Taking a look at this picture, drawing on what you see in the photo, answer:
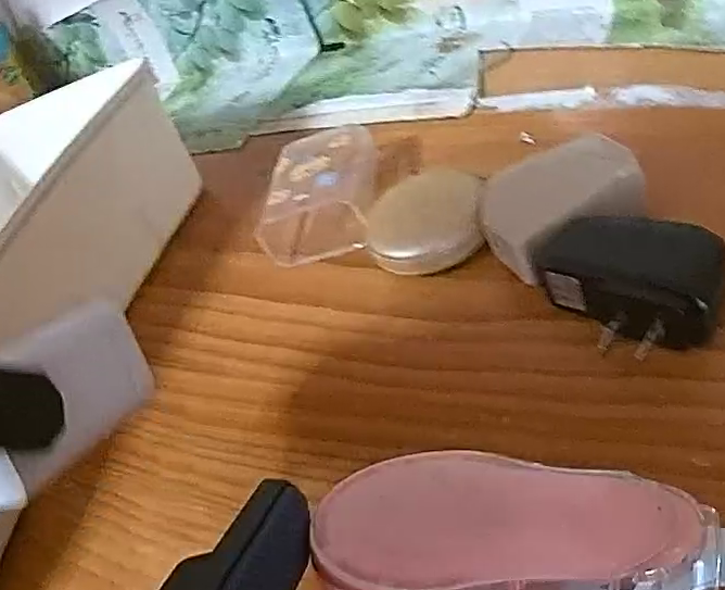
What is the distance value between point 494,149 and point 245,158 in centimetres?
16.5

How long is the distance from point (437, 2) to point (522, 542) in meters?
0.371

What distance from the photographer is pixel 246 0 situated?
45.6 cm

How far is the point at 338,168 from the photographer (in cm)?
29.2

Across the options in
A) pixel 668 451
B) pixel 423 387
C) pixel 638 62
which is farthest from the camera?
pixel 638 62

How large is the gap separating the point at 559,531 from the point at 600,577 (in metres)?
0.011

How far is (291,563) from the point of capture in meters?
0.108

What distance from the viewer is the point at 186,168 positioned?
0.375 metres

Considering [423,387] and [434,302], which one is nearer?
[423,387]

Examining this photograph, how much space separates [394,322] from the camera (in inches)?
10.13

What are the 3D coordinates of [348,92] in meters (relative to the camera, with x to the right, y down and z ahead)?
(-0.012, -0.122, 0.397)

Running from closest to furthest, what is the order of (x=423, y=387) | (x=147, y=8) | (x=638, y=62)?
(x=423, y=387)
(x=638, y=62)
(x=147, y=8)

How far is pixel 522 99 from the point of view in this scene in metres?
0.321

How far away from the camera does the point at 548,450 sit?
0.194m

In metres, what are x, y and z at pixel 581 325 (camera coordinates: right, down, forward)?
(0.074, 0.010, 0.219)

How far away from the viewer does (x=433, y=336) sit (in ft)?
0.801

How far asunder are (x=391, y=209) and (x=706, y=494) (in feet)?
0.554

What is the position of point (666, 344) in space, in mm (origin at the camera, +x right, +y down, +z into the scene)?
(94, 16, 193)

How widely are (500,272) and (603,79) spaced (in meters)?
0.131

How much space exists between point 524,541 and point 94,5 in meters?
0.583

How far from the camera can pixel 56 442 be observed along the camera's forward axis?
0.148 m

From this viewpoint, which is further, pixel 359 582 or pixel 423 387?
pixel 423 387

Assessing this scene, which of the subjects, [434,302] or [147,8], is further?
[147,8]
